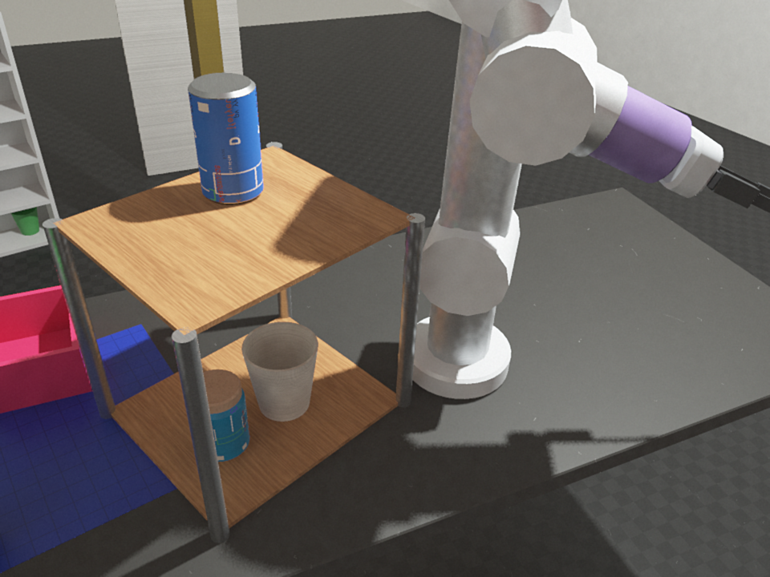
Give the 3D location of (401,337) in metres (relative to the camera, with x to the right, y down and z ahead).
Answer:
(0.019, 0.058, 0.812)

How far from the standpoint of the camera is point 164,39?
2.784m

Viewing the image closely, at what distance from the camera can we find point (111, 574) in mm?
680

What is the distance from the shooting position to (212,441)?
0.631m

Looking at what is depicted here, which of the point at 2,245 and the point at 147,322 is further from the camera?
the point at 2,245

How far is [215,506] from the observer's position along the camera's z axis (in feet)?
2.219

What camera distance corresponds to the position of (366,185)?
3075mm

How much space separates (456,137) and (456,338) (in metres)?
0.263

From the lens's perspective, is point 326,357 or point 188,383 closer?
point 188,383

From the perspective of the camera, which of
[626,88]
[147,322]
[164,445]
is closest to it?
[626,88]

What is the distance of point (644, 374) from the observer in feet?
3.088

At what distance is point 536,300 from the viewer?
3.513 ft

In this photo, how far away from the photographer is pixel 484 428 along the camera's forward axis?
2.797 ft

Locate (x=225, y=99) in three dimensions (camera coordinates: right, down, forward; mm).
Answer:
(-153, -181, 660)

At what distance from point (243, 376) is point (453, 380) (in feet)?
0.899

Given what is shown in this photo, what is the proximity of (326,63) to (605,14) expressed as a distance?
1736 millimetres

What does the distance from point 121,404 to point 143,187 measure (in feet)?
7.645
